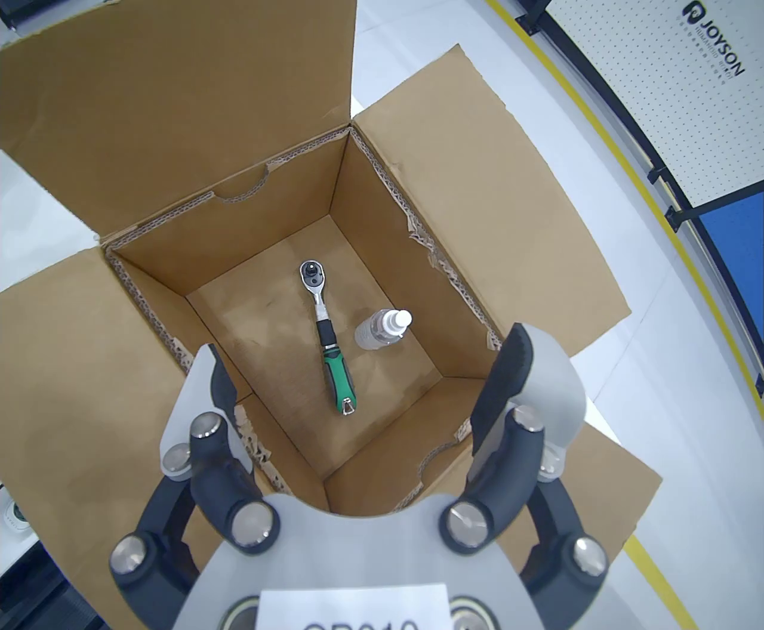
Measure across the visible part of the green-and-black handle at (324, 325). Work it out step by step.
Actual size: about 20.1 cm
Endpoints: (308, 260), (348, 415)
Size in pixels = sqrt((348 - 308)^2 + (415 - 260)^2) = 160 px
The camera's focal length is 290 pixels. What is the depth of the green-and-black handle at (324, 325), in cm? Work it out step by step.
Distance from the camera = focal length * actual size / size in pixels = 290 * 20.1 / 160 = 36.4 cm
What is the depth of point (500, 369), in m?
0.093
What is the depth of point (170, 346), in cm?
20.7
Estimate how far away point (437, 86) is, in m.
0.255
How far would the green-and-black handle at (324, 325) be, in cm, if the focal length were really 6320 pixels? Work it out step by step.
Distance from the camera = focal length * actual size / size in pixels = 6320 * 20.1 / 160 = 794.0 cm
